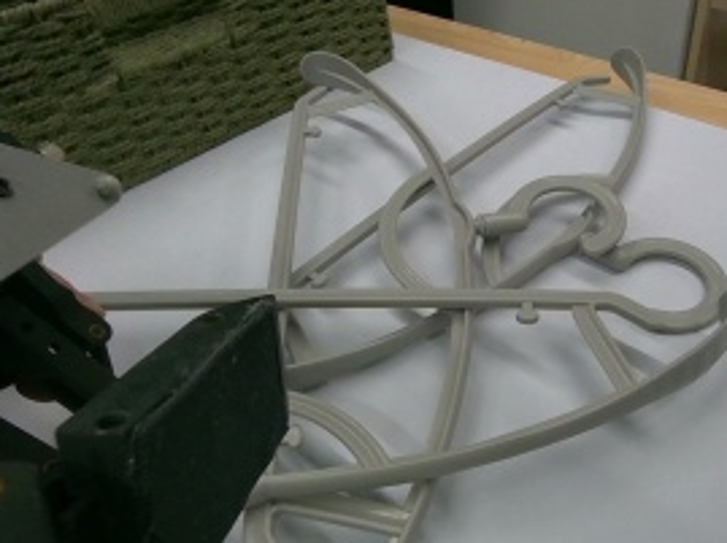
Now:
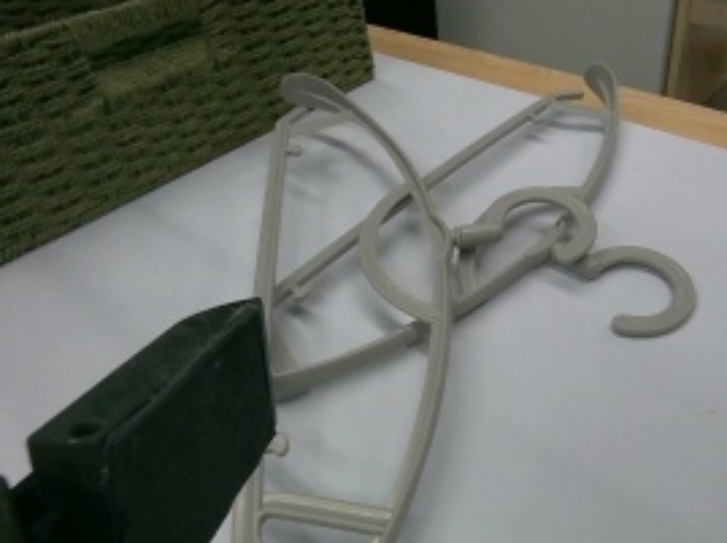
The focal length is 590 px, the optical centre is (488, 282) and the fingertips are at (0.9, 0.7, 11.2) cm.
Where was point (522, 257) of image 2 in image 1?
[549, 248]
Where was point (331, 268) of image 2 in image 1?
[349, 255]
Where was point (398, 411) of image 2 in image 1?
[418, 407]
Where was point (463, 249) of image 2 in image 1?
[487, 238]
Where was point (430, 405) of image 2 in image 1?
[451, 401]
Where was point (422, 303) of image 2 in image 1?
[444, 294]
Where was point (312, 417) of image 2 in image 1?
[329, 409]
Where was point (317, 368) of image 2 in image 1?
[334, 360]
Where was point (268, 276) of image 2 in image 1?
[285, 262]
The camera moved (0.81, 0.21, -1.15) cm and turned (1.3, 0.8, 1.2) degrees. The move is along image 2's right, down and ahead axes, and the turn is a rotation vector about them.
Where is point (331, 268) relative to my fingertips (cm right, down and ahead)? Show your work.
Match in image 1: (349, 255)
Lens distortion: small
Without the rotation = (349, 255) rotated by (-1.3, -0.8, -1.2) degrees = (340, 271)
Shift in x = 340 − 331 = 9 px, too small to triangulate
Depth ≈ 35.0 cm
Right of the camera = (x − centre x) × depth ÷ focal length = (331 − 488) × 35.0 ÷ 590 = -9.3 cm
Down from the camera = (y − centre y) × depth ÷ focal length = (268 − 282) × 35.0 ÷ 590 = -0.8 cm
Offset = (right, down, depth) − fingertips = (-9.3, -0.8, 35.0) − (0.9, 0.7, 11.2) = (-10.2, -1.5, 23.8) cm
Would the fingertips close on that exact spot? no
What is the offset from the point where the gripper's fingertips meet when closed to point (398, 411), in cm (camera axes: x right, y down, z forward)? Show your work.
Match in image 1: (418, 407)
Lens distortion: small
Without the rotation = (418, 407) rotated by (-1.3, -0.8, -1.2) degrees = (412, 423)
Shift in x = 412 − 398 = 14 px
Pixels from centre = 412 − 488 = -76 px
Depth = (focal length × move right − pixels from centre × move ahead) ÷ shift = (590 × 0.81 − (-76) × (-1.15)) ÷ 14 = (477.9 − 87.4) ÷ 14 = 390.5 ÷ 14 = 27.9 cm
Right of the camera = (x − centre x) × depth ÷ focal length = (398 − 488) × 27.9 ÷ 590 = -4.3 cm
Down from the camera = (y − centre y) × depth ÷ focal length = (411 − 282) × 27.9 ÷ 590 = 6.1 cm
Offset = (right, down, depth) − fingertips = (-4.3, 6.1, 27.9) − (0.9, 0.7, 11.2) = (-5.2, 5.4, 16.7) cm
Would the fingertips close on that exact spot? no
